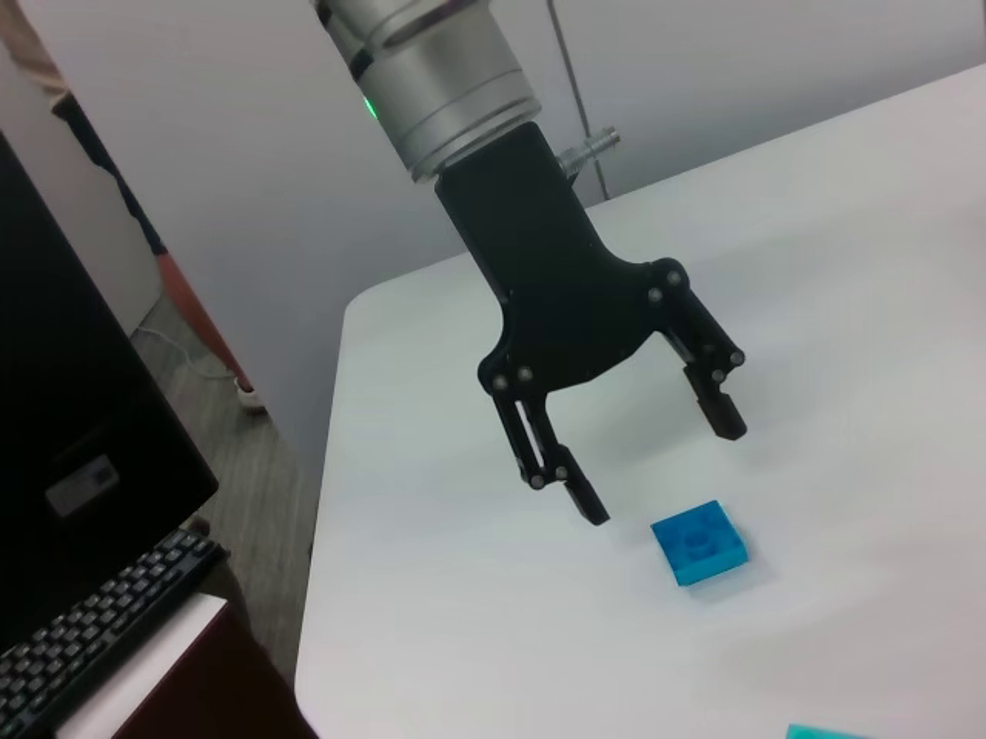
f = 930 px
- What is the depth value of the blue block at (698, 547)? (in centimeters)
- Around 39.0 centimeters.
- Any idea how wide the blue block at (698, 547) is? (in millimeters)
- 31 millimeters, roughly.
